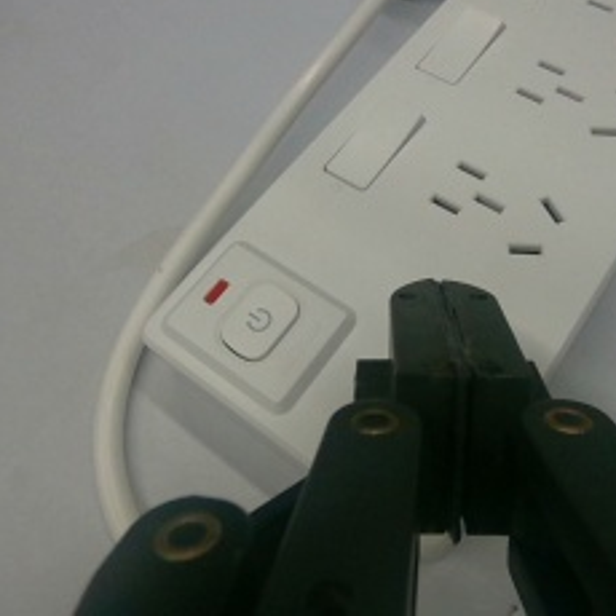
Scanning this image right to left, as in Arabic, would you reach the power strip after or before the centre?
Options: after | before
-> before
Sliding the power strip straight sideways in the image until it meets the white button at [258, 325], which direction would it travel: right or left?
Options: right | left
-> left
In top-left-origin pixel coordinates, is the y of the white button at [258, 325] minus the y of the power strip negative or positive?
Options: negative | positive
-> positive
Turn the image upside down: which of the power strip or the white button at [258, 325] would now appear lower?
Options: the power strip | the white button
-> the power strip
